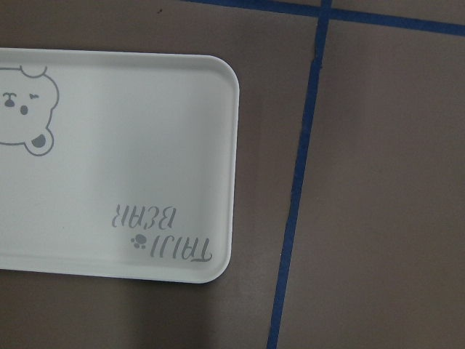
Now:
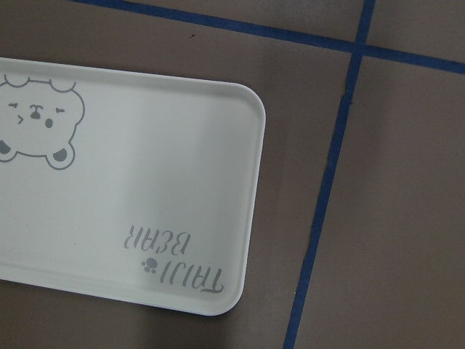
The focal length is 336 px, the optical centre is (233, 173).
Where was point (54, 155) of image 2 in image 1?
[33, 141]
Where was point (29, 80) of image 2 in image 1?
[1, 68]
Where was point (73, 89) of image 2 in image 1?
[44, 74]
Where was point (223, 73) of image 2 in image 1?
[194, 46]
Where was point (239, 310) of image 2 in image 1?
[228, 275]
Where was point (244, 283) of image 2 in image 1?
[231, 250]
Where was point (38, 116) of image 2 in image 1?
[12, 104]
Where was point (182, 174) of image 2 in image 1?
[162, 150]
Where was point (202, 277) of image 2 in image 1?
[191, 248]
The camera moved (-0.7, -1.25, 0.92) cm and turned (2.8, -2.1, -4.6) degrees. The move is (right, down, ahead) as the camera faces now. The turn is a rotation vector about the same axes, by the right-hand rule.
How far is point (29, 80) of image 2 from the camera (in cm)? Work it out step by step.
Match in image 1: (1, 68)
Lens distortion: small
Without the rotation = (1, 68) rotated by (-2.8, 2.1, 4.6) degrees = (30, 71)
Shift in y = 71 - 80 = -9 px, too small to triangulate
Depth by eye ≈ 34.2 cm
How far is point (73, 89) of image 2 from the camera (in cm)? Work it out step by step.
Match in image 1: (44, 74)
Lens distortion: small
Without the rotation = (44, 74) rotated by (-2.8, 2.1, 4.6) degrees = (70, 80)
Shift in y = 80 - 89 = -9 px, too small to triangulate
Depth by eye ≈ 33.9 cm
